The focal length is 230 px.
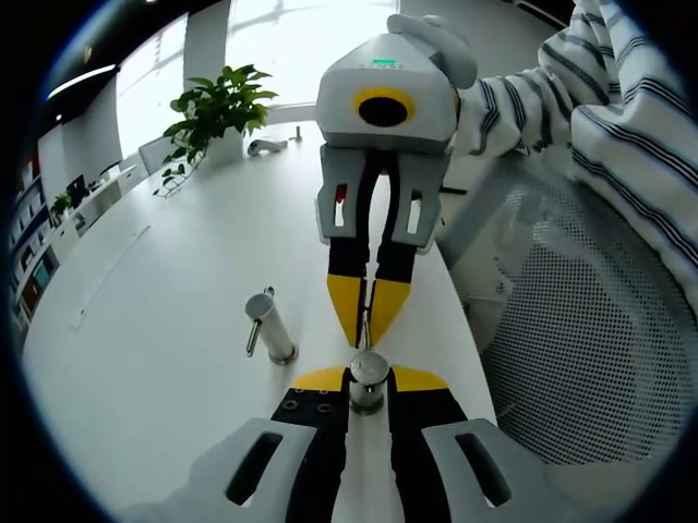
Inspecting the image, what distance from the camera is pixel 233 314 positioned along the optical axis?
0.201 metres

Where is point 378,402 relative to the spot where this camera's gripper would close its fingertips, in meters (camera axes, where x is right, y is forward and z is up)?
(0.007, 0.034, -0.041)

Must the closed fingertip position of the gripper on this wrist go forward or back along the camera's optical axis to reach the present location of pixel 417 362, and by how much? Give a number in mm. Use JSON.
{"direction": "forward", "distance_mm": 60}

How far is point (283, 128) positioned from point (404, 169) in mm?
1488

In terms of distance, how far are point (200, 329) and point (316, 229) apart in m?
0.202

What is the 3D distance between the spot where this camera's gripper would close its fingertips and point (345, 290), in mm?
52

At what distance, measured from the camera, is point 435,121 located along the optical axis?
9.4 centimetres

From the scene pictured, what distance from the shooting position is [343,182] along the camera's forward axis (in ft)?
0.442

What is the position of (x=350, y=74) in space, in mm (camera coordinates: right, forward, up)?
(-6, 73, 82)

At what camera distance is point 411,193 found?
0.437 ft

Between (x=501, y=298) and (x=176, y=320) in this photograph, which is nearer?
(x=176, y=320)

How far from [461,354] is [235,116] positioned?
819 mm

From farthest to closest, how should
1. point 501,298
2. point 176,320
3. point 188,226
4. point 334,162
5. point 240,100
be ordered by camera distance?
point 240,100 > point 188,226 > point 501,298 > point 176,320 > point 334,162

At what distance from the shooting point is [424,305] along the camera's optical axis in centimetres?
22.1

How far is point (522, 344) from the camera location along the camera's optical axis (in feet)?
0.616

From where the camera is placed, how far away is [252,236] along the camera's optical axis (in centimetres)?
30.0

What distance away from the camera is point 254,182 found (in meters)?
0.466

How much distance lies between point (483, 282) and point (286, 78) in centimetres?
252.1

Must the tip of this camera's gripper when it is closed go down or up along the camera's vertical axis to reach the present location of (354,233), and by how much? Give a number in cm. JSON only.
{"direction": "up", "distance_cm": 7.8}

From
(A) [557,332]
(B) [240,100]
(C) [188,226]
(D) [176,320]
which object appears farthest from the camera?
(B) [240,100]

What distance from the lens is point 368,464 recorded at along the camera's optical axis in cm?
11.3

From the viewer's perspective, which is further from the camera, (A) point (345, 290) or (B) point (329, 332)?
(B) point (329, 332)

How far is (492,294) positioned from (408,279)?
175mm

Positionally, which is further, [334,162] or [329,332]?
[329,332]

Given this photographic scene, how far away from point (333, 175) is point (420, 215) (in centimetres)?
5.9

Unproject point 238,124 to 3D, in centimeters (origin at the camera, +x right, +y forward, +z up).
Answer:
(-38.8, 53.4, 43.9)

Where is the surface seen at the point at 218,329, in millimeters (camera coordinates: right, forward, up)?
(-141, 186, -60)
